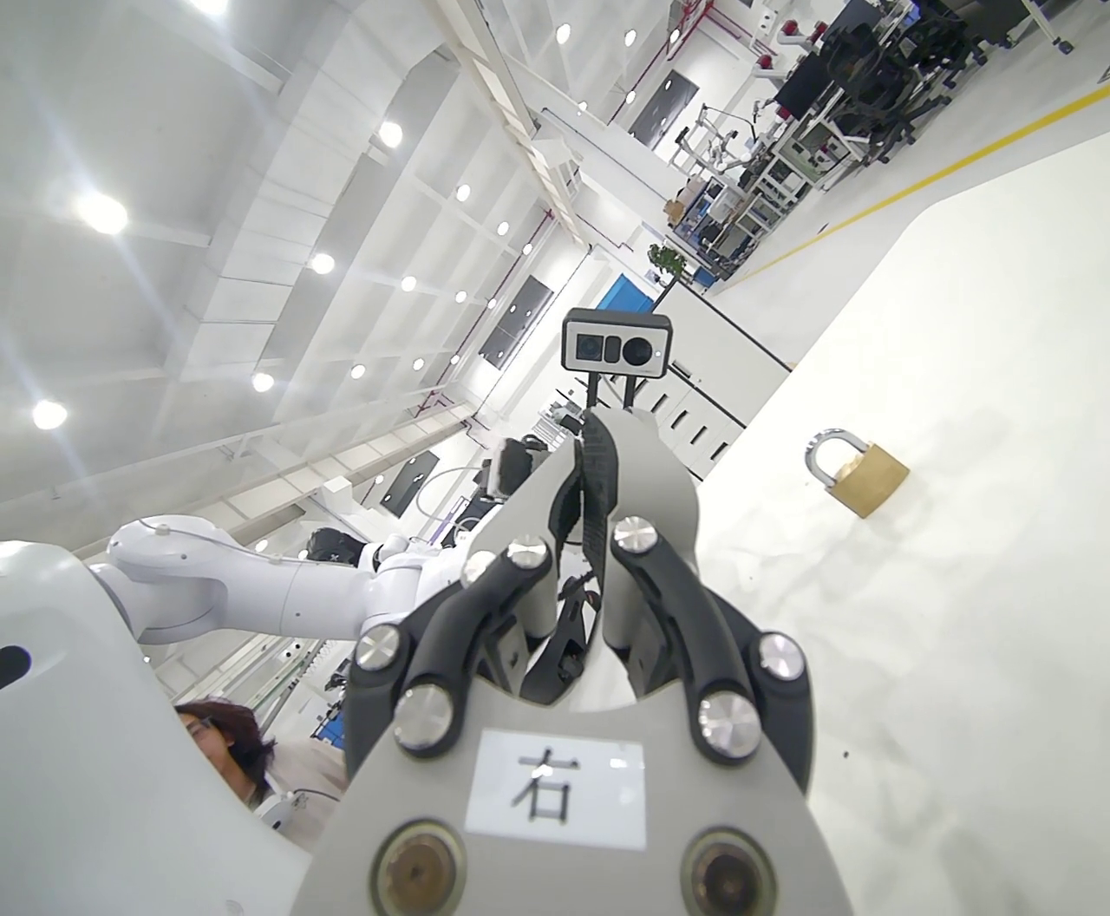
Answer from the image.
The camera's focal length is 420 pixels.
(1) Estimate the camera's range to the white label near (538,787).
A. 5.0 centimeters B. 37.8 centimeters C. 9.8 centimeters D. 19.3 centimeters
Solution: A
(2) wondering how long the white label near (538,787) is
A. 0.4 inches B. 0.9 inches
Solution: B
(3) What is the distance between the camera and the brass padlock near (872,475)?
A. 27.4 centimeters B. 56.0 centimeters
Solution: A
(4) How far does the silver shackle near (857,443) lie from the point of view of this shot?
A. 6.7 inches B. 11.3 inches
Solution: B
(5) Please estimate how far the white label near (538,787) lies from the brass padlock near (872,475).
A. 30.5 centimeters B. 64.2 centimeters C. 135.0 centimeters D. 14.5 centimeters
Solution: A
